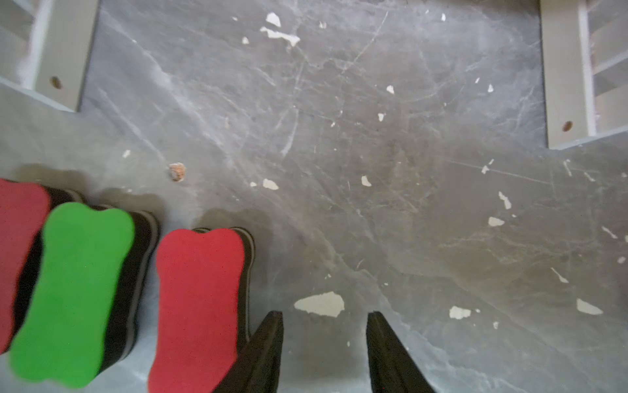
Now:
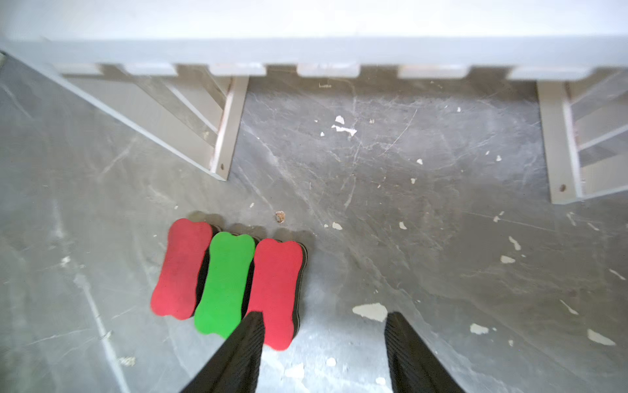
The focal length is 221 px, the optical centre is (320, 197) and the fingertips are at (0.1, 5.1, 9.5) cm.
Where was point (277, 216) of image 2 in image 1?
[172, 172]
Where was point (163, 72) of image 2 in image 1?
out of view
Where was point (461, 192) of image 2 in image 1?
[443, 133]
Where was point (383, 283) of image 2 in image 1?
[339, 264]
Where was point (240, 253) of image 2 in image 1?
[105, 241]
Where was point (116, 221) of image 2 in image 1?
out of view
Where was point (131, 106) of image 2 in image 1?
out of view
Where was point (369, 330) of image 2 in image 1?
[318, 331]
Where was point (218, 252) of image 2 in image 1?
[61, 240]
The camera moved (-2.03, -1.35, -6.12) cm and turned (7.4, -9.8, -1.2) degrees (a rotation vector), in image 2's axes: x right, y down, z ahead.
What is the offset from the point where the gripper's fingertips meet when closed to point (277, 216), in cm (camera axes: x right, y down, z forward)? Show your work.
In image 1: (172, 172)
Lens distortion: small
Without the rotation = (172, 172) rotated by (-7.4, 9.8, 1.2) degrees = (223, 199)
Shift in x = 223 - 277 = -54 px
Pixels from centre = 223 - 320 = -97 px
Depth = (focal length * move right - pixels from centre * move ahead) / shift = (221 * (-2.03) - (-97) * (-6.12)) / (-54) = (-448.63 - 593.64) / (-54) = -1042.27 / (-54) = 19.3 cm
Right of the camera = (x - centre x) * depth / focal length = (277 - 320) * 19.3 / 221 = -3.8 cm
Down from the camera = (y - centre y) * depth / focal length = (216 - 197) * 19.3 / 221 = 1.7 cm
Offset = (right, down, depth) - fingertips = (-3.8, 1.7, 19.3) - (0.1, 5.1, 9.5) = (-3.9, -3.4, 9.8) cm
Between the fingers? no
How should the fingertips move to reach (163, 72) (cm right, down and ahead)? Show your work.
In image 1: out of view, so can't triangulate
Depth ~ 7.6 cm
Right of the camera ~ -5.5 cm
Down from the camera ~ -4.0 cm
Offset = (right, down, depth) - fingertips = (-5.5, -4.0, 7.6) - (0.1, 5.1, 9.5) = (-5.6, -9.1, -1.9) cm
Between the fingers? no
